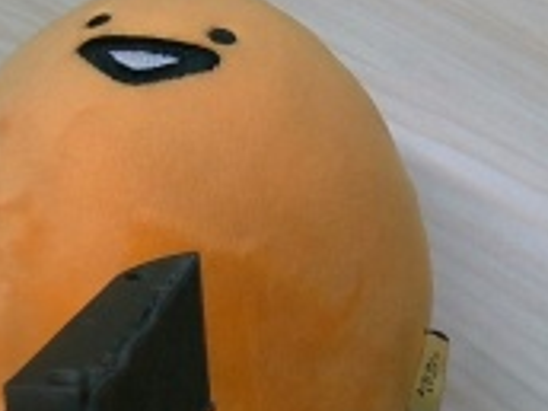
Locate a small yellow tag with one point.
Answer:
[431,377]

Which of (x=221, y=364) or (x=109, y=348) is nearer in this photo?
(x=109, y=348)

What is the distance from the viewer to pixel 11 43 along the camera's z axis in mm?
323

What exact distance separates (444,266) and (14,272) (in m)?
0.14

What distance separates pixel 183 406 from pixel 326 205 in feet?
0.15

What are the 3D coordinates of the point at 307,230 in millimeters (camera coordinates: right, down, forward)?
(6, 4, 116)

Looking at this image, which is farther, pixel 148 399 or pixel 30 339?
pixel 30 339

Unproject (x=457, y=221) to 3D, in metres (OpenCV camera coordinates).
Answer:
(0.061, 0.005, 0.224)

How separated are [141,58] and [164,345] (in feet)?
0.21

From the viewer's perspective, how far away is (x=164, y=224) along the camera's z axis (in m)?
0.10

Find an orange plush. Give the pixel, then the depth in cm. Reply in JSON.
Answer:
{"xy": [109, 205], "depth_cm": 10.4}

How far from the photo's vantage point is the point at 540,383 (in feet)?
0.62

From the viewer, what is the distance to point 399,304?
5.27 inches

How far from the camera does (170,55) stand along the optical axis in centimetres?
12.9

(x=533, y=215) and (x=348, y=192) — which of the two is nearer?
(x=348, y=192)

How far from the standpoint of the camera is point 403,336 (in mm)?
134

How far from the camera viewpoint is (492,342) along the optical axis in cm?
19.9

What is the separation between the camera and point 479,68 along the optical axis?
0.26 m

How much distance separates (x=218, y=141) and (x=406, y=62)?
17.0cm
